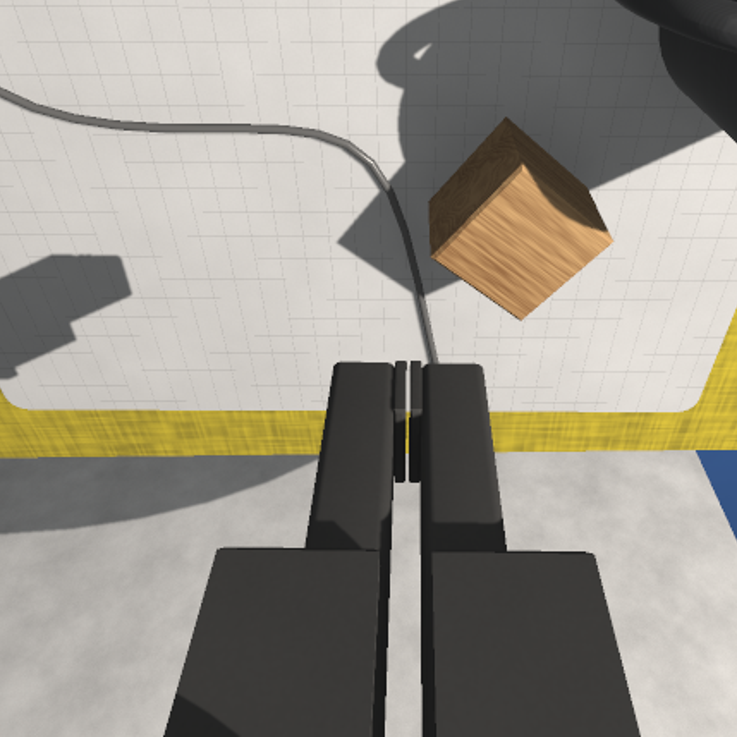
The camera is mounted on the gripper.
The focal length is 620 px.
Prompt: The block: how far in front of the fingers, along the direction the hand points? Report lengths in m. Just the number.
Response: 0.106

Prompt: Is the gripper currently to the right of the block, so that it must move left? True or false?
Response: False

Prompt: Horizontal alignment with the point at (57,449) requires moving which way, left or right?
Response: left

